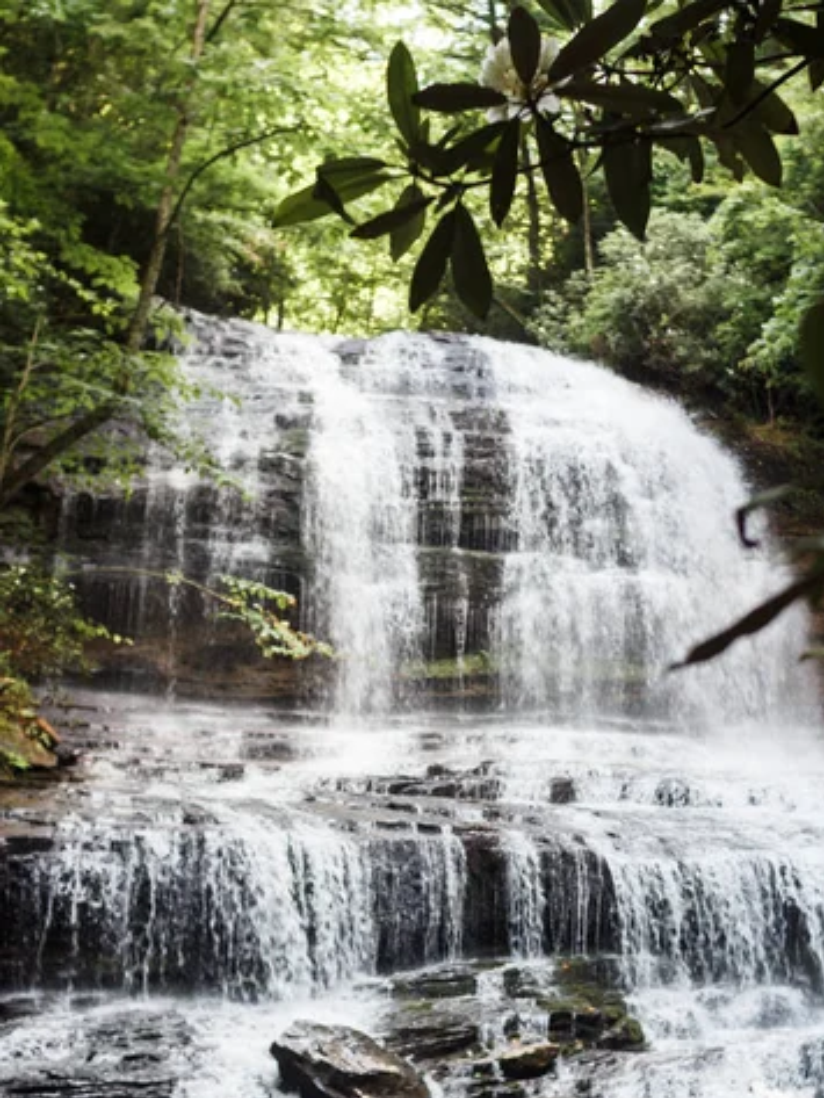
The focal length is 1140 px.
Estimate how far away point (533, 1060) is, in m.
6.512
